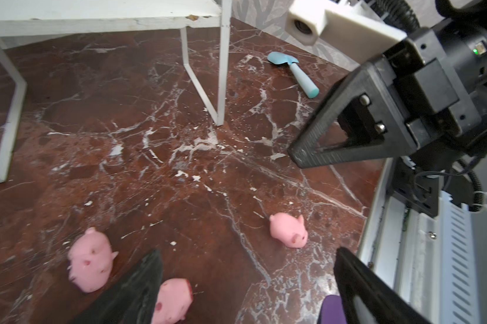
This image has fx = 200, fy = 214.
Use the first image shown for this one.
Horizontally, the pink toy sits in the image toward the left.
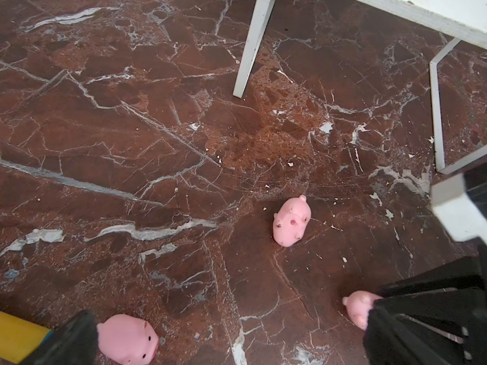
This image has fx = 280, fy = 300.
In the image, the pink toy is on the left.
